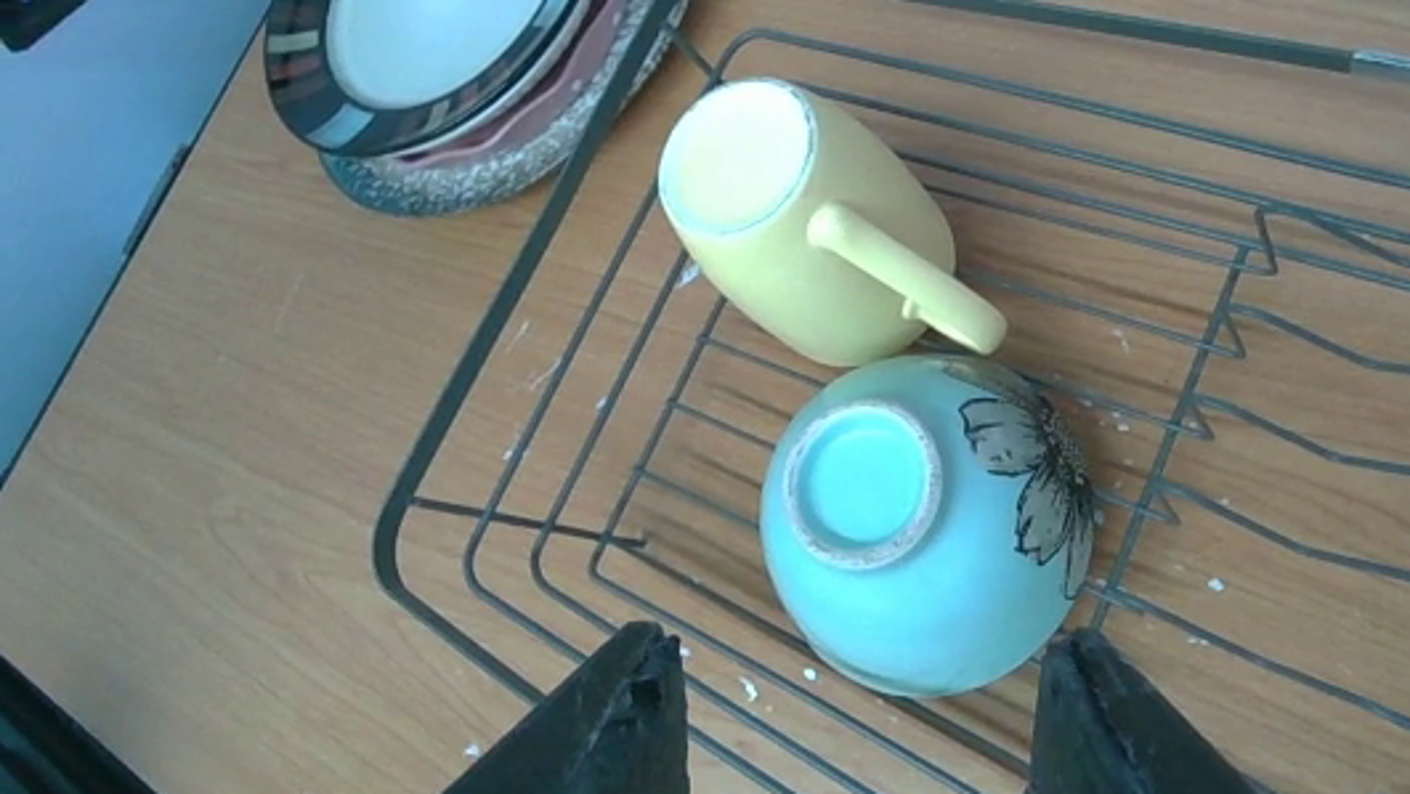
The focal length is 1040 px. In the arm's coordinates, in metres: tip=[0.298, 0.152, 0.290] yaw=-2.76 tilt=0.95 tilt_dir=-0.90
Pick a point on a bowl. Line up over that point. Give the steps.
Bowl: pixel (930, 511)
Spot straight below the gripper: (1191, 736)
Gap right in the picture ~ -0.058 m
Gap up in the picture ~ 0.060 m
Picture right, in the arm's axes = (cos(yaw), sin(yaw)) = (cos(-2.76), sin(-2.76)) = (-0.928, -0.372)
Picture up, in the arm's axes = (-sin(yaw), cos(yaw)) = (0.372, -0.928)
Move = gap right * picture right + gap up * picture up = -0.058 * (-0.928, -0.372) + 0.060 * (0.372, -0.928) = (0.076, -0.034) m
New position = tip + move = (0.298, 0.152) + (0.076, -0.034) = (0.374, 0.118) m
Distance to move = sqrt(0.076**2 + (-0.034)**2) = 0.083 m
Lined up before the move (within 0.02 m)? 0.083 >= 0.02, so no
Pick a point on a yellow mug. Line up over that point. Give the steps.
Yellow mug: pixel (800, 213)
Spot straight below the gripper: (1191, 736)
Gap right in the picture ~ -0.085 m
Gap up in the picture ~ 0.146 m
Picture right, in the arm's axes = (cos(yaw), sin(yaw)) = (cos(-2.76), sin(-2.76)) = (-0.928, -0.372)
Picture up, in the arm's axes = (-sin(yaw), cos(yaw)) = (0.372, -0.928)
Move = gap right * picture right + gap up * picture up = -0.085 * (-0.928, -0.372) + 0.146 * (0.372, -0.928) = (0.133, -0.104) m
New position = tip + move = (0.298, 0.152) + (0.133, -0.104) = (0.431, 0.048) m
Distance to move = sqrt(0.133**2 + (-0.104)**2) = 0.169 m
Lined up before the move (within 0.02 m)? 0.169 >= 0.02, so no
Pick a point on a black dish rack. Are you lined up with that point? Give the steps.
Black dish rack: pixel (1196, 306)
Spot straight below the gripper: (1191, 736)
Gap right in the picture ~ 0.021 m
Gap up in the picture ~ 0.146 m
Picture right, in the arm's axes = (cos(yaw), sin(yaw)) = (cos(-2.76), sin(-2.76)) = (-0.928, -0.372)
Picture up, in the arm's axes = (-sin(yaw), cos(yaw)) = (0.372, -0.928)
Move = gap right * picture right + gap up * picture up = 0.021 * (-0.928, -0.372) + 0.146 * (0.372, -0.928) = (0.035, -0.143) m
New position = tip + move = (0.298, 0.152) + (0.035, -0.143) = (0.333, 0.009) m
Distance to move = sqrt(0.035**2 + (-0.143)**2) = 0.147 m
Lined up (within 0.02 m)? 0.147 >= 0.02, so no
